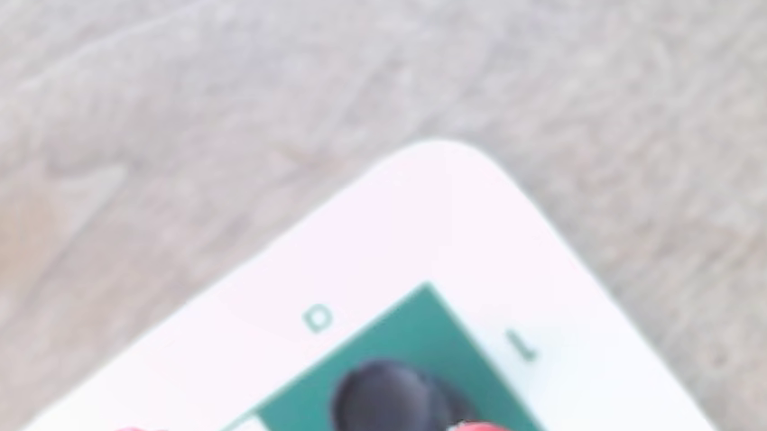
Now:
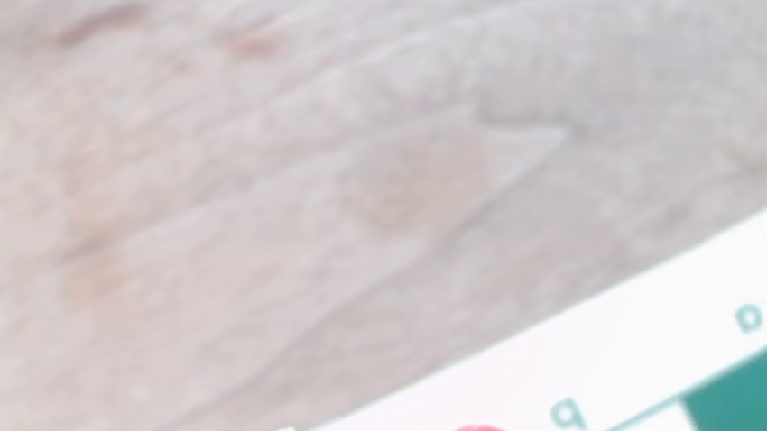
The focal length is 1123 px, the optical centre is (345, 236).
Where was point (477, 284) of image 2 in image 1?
[59, 332]
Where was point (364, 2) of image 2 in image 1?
out of view
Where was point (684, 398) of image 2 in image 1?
[259, 411]
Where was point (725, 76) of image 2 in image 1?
[277, 75]
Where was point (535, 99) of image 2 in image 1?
[96, 142]
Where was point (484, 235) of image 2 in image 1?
[60, 284]
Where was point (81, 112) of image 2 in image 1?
out of view
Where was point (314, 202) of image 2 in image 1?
out of view
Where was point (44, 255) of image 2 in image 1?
out of view
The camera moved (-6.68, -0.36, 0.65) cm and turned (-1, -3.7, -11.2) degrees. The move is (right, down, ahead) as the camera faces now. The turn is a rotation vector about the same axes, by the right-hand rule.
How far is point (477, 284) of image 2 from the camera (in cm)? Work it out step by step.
In image 1: (59, 332)
Lens distortion: too large to triangulate
Depth by eye ≈ 20.1 cm
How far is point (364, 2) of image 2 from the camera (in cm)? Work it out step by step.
In image 1: out of view, so can't triangulate
Depth by eye ≈ 22.5 cm
